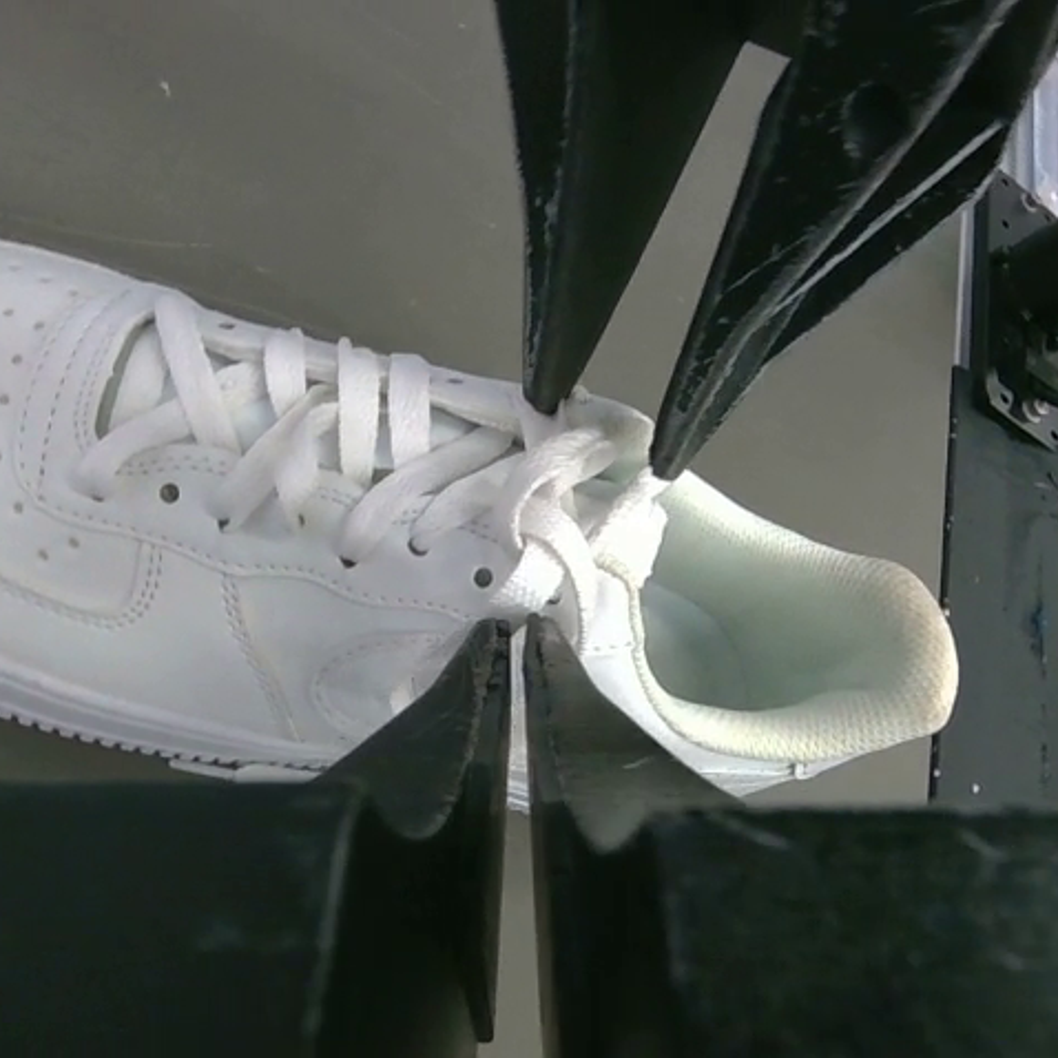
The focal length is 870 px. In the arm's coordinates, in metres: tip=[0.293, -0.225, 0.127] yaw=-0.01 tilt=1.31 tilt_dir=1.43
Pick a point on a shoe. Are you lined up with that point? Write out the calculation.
Shoe: pixel (147, 521)
Going straight down, the gripper lands at: (343, 742)
Gap right in the picture ≈ -0.061 m
Gap up in the picture ≈ 0.027 m
Picture right, in the arm's axes = (cos(yaw), sin(yaw)) = (cos(-0.01), sin(-0.01)) = (1.000, -0.010)
Picture up, in the arm's axes = (-sin(yaw), cos(yaw)) = (0.010, 1.000)
Move = gap right × picture right + gap up × picture up = -0.061 × (1.000, -0.010) + 0.027 × (0.010, 1.000) = (-0.061, 0.028) m
Goal = tip + move = (0.293, -0.225) + (-0.061, 0.028) = (0.232, -0.197) m
Length of the move = √((-0.061)² + 0.028²) = 0.067 m
Lined up (within 0.02 m)? 0.067 ≥ 0.02, so no
